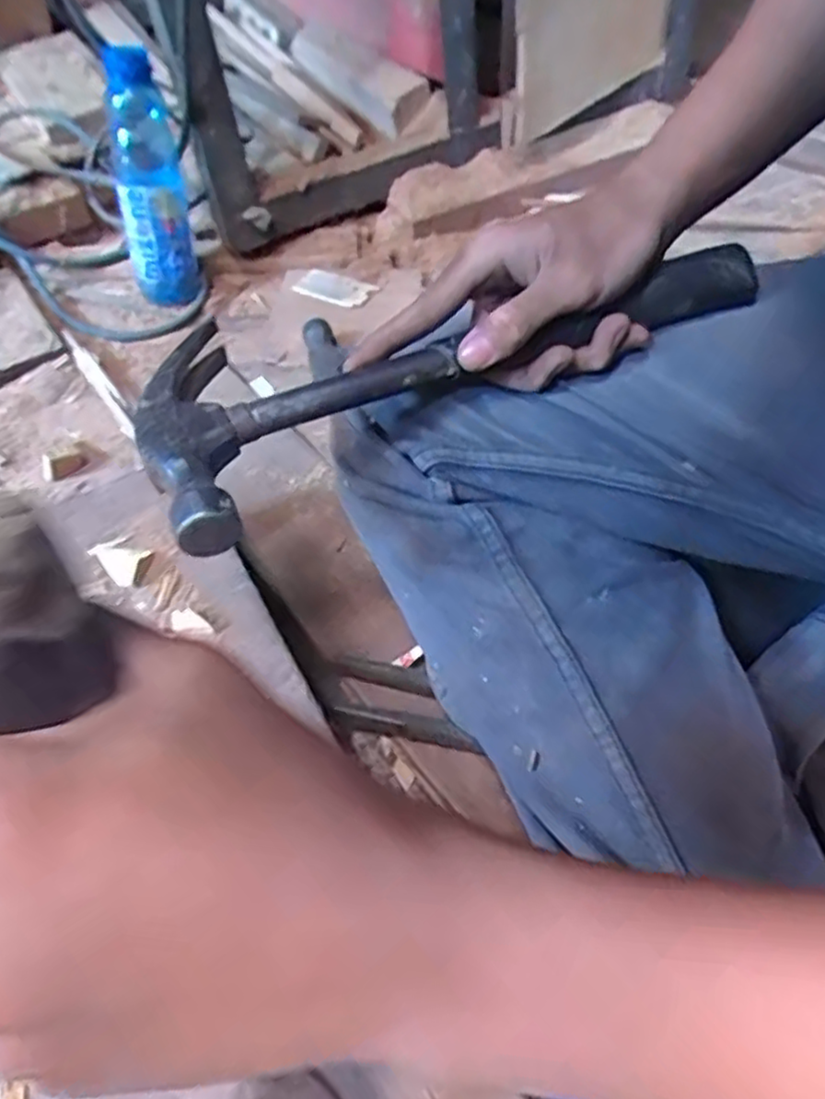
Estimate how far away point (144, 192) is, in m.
0.640
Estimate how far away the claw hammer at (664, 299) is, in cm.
35.1
